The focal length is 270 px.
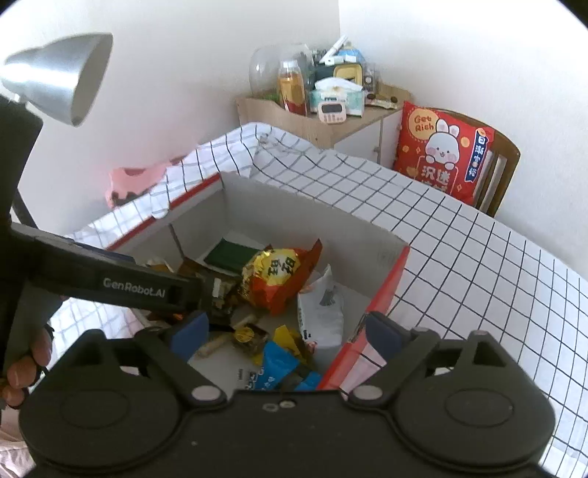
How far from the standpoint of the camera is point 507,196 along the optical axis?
0.810 m

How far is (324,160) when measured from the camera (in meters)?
0.578

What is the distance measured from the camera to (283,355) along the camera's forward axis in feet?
0.784

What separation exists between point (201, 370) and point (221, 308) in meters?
0.077

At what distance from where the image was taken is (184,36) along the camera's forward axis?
51.2cm

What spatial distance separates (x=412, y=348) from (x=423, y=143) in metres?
0.977

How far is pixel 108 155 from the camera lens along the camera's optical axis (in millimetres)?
542

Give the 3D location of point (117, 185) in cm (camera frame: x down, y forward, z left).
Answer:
(-15.2, 53.5, 40.1)

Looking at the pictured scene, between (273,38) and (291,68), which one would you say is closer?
(291,68)

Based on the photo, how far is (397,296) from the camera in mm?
333

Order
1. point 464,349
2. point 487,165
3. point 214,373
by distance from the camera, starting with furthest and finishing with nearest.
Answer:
point 487,165, point 214,373, point 464,349

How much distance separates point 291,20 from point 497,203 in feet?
3.301

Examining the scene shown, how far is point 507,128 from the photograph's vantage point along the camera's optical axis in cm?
68.9

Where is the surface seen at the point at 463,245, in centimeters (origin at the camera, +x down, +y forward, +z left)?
(-0.8, 38.2, -28.4)

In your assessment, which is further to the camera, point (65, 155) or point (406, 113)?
point (406, 113)

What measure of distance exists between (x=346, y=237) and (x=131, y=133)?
0.599m

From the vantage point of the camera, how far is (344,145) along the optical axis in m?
0.662
